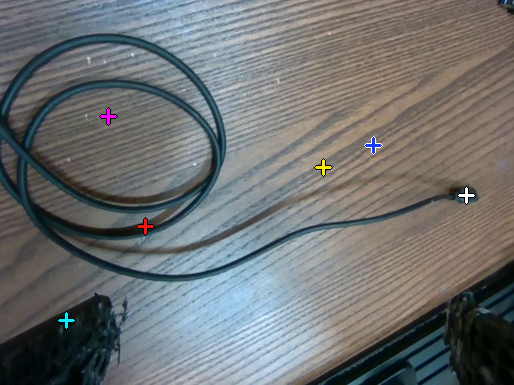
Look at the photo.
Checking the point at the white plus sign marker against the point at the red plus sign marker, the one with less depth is the point at the red plus sign marker.
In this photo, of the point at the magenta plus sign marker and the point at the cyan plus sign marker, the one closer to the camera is the point at the cyan plus sign marker.
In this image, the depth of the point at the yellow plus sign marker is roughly nine inches.
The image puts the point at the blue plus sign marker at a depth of nine inches.
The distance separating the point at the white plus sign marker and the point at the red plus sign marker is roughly nine inches.
